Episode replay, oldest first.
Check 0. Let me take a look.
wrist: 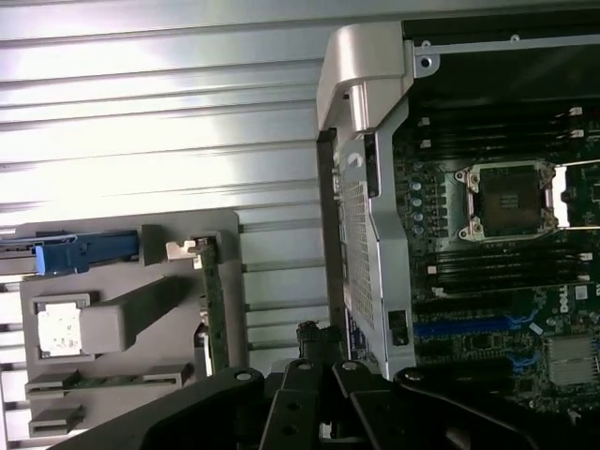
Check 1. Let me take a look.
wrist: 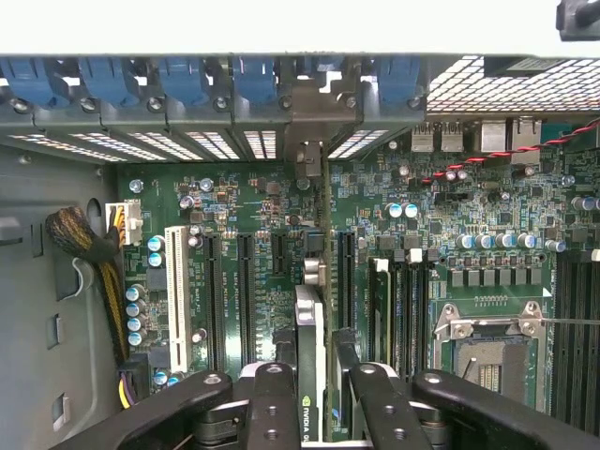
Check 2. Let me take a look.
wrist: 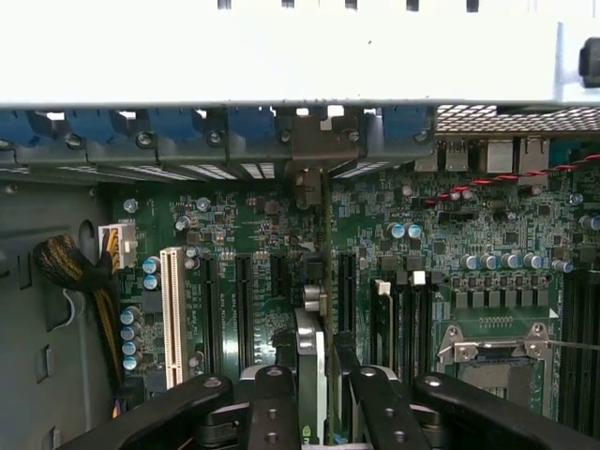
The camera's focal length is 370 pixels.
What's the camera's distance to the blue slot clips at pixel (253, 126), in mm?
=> The range from the camera to the blue slot clips at pixel (253, 126) is 97 millimetres.
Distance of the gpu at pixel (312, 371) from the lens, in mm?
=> Along the camera's viewing axis, the gpu at pixel (312, 371) is 147 millimetres out.
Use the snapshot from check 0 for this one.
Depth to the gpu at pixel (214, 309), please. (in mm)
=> The depth of the gpu at pixel (214, 309) is 296 millimetres.
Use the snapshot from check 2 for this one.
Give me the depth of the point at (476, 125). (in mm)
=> Looking through the camera, the point at (476, 125) is about 170 millimetres away.
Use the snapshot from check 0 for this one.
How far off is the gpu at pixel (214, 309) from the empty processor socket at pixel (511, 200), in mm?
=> From the empty processor socket at pixel (511, 200) to the gpu at pixel (214, 309) it is 293 millimetres.
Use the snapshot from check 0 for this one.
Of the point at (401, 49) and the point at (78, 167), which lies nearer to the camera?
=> The nearer to the camera, of the point at (401, 49) and the point at (78, 167), is the point at (401, 49).
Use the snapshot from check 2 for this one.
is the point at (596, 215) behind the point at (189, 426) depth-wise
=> yes
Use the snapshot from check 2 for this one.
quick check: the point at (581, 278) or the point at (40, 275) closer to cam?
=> The point at (581, 278) and the point at (40, 275) differ in depth, and the closer of them is the point at (40, 275).
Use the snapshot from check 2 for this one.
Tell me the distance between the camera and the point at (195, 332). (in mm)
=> The point at (195, 332) has a depth from the camera of 221 millimetres.
